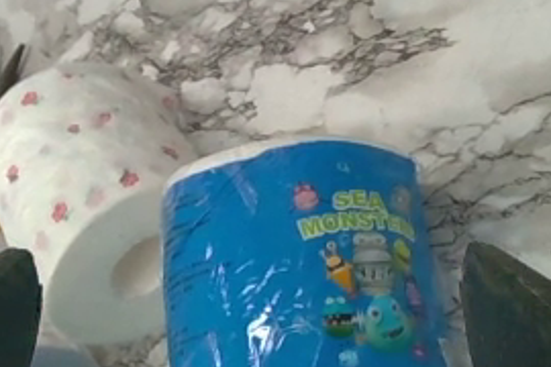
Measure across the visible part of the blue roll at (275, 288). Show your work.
Real size: about 10.6 cm
Edges: (165, 306), (433, 263)
Size in pixels = sqrt((433 - 165)^2 + (306 - 263)^2) = 271 px
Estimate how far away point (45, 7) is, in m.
0.629
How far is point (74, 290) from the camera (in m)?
0.388
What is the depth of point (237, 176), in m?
0.307
